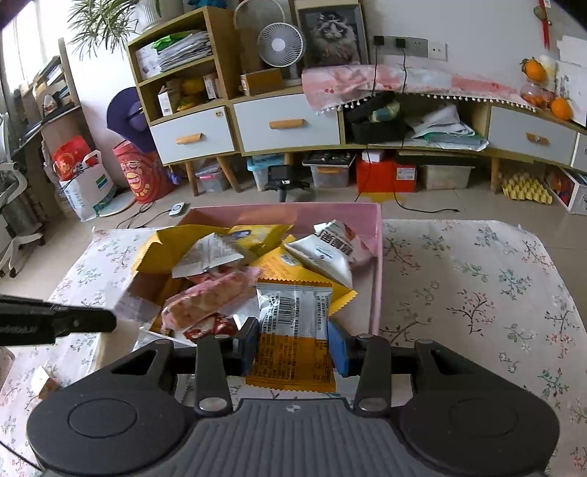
how about pixel (189,230), is it farther than 20 centimetres from the camera Answer: Yes.
depth from camera for pixel (289,98) Answer: 79.8 centimetres.
dist pixel (174,92) to pixel (289,98)? Answer: 51.1 centimetres.
Camera-to-pixel (174,92) range? Answer: 89.0 centimetres.
